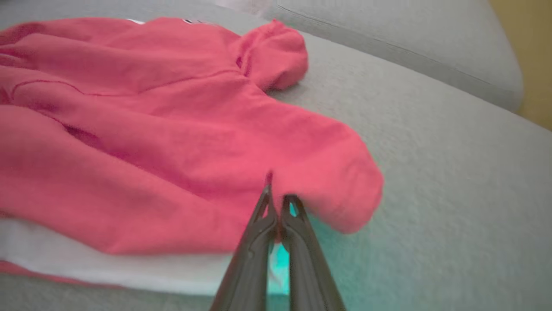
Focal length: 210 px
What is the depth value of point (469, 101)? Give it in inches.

Estimated at 9.8 in.

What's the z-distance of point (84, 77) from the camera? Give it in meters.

Looks like 0.144 m.

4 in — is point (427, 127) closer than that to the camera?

nope

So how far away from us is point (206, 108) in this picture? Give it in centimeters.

Depth: 15.2 cm.

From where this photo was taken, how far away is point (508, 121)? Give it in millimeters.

Depth: 243 mm.

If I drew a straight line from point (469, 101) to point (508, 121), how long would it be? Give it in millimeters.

About 52 mm apart.

